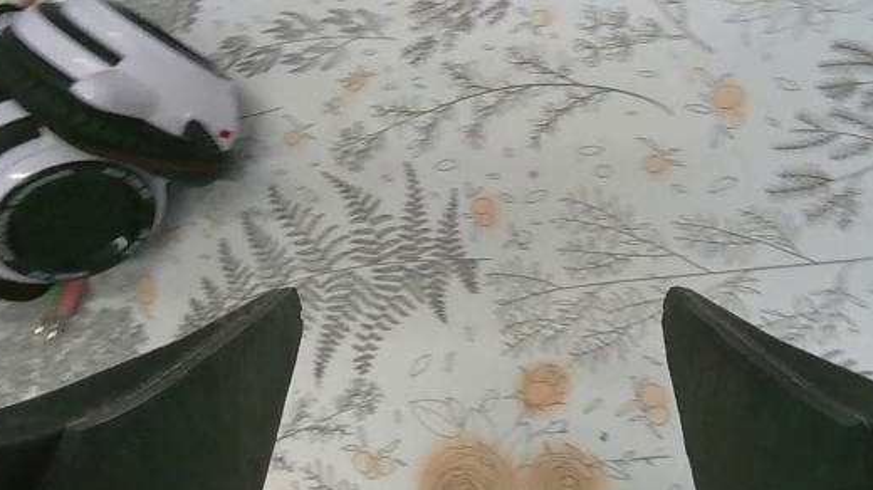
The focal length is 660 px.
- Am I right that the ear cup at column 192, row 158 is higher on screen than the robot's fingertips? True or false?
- True.
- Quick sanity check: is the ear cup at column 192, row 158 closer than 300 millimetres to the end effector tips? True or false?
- true
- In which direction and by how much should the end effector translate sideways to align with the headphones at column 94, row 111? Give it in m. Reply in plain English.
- The TCP must translate sideways to align with the headphones at column 94, row 111, by 0.151 metres left.
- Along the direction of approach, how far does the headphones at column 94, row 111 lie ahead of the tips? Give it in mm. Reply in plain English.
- The axial distance from the jaws to the headphones at column 94, row 111 is 113 millimetres.
